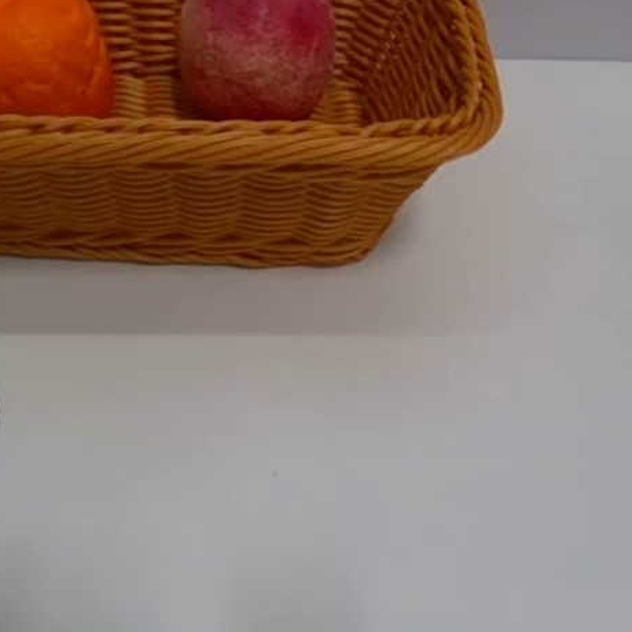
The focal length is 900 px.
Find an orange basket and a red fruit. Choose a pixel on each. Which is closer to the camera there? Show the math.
Orange basket: at (153, 186), depth ≈ 33.7 cm
Red fruit: at (256, 14), depth ≈ 37.8 cm
Comparison: 33.7 < 37.8
Answer: orange basket
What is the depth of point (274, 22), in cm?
37.9
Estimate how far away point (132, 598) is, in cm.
29.7
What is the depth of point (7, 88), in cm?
36.2
